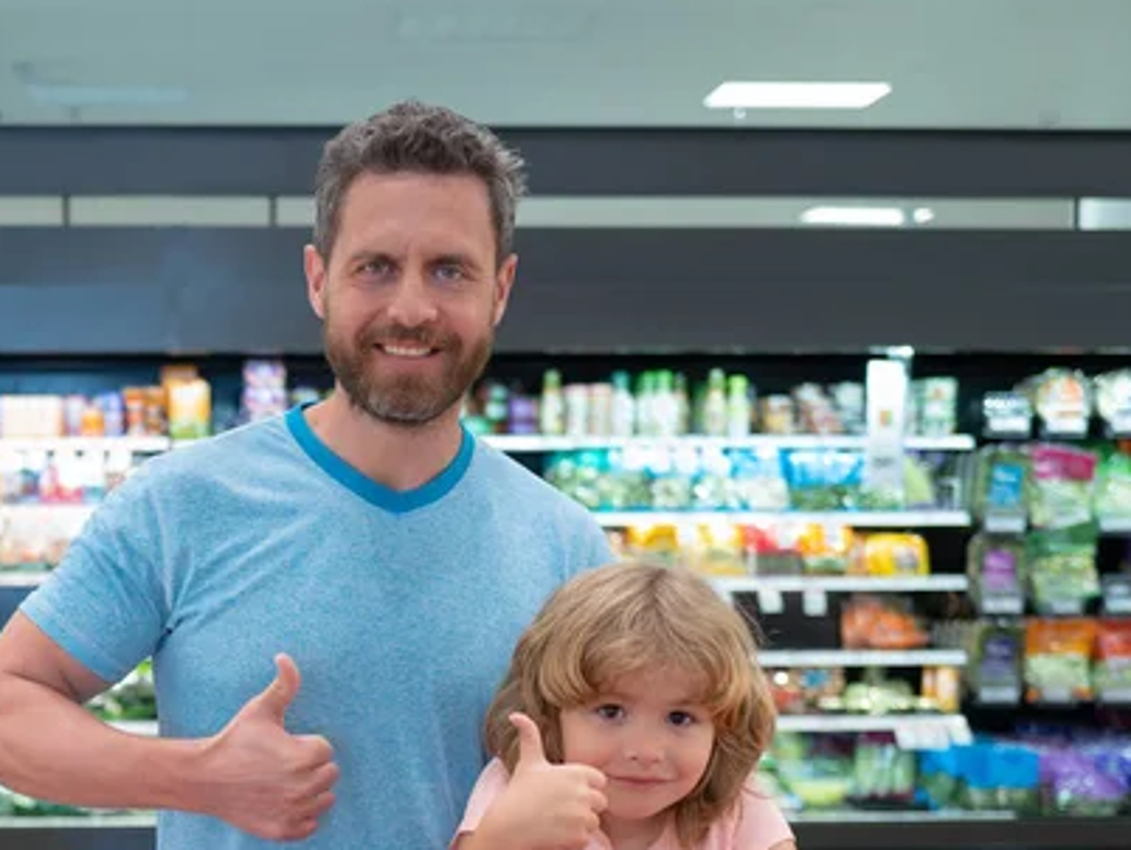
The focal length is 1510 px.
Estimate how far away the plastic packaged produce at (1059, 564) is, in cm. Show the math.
Opposite edges: (1063, 529), (1063, 615)
Actual span ≈ 29.1 cm
Apparent span = 615 - 529 = 86 px
Distance = focal length × actual span / apparent span = 1510 × 29.1 / 86 = 510.9 cm
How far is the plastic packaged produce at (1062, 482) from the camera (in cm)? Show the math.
Opposite edges: (1062, 445), (1062, 529)
Actual span ≈ 28.7 cm
Apparent span = 529 - 445 = 84 px
Distance = focal length × actual span / apparent span = 1510 × 28.7 / 84 = 515.9 cm
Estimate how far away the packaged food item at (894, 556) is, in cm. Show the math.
Opposite edges: (858, 554), (928, 554)
Actual span ≈ 24.1 cm
Apparent span = 928 - 858 = 70 px
Distance = focal length × actual span / apparent span = 1510 × 24.1 / 70 = 519.9 cm
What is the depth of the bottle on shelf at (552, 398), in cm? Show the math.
Opposite edges: (550, 368), (552, 435)
Actual span ≈ 22.6 cm
Apparent span = √((552 - 550)² + (435 - 368)²) = 67 px
Distance = focal length × actual span / apparent span = 1510 × 22.6 / 67 = 509.3 cm
